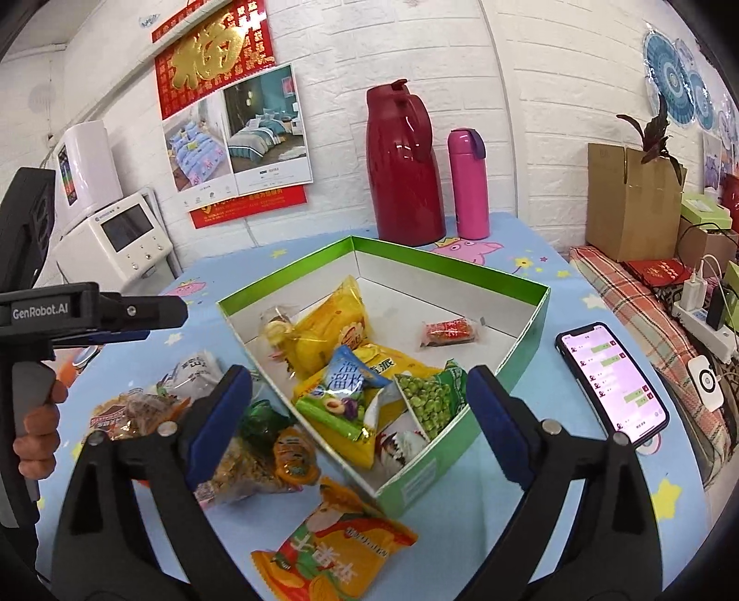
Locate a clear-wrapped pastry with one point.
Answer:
(276, 328)

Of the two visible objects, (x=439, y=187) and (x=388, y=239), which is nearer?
(x=439, y=187)

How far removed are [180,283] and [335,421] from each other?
0.628 meters

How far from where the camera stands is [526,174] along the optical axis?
0.500 m

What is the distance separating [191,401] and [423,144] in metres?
0.459

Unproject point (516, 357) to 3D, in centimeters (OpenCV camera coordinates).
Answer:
(10.8, 4.5, 16.6)

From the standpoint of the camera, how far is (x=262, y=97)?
48.4cm

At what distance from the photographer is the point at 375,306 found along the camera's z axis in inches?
13.84

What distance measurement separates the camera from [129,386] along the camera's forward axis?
0.956 ft

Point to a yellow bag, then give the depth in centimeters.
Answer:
(333, 323), 24.1 centimeters

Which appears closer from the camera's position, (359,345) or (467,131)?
(359,345)

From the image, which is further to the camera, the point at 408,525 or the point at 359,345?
the point at 359,345

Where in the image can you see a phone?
[609, 378]

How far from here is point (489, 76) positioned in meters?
0.411

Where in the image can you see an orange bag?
(333, 550)

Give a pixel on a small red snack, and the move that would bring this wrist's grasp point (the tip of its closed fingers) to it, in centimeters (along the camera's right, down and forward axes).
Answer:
(448, 333), offset (8.4, 0.3, 12.3)

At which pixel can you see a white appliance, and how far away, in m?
(115,236), 0.531 m

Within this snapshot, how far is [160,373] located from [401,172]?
485 millimetres

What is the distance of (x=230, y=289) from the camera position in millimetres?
502

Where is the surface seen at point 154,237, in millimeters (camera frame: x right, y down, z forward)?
(-579, -152, 655)

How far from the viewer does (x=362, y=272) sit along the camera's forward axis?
0.413 m

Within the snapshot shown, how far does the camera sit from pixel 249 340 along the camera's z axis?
0.335 m

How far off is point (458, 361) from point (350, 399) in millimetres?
122
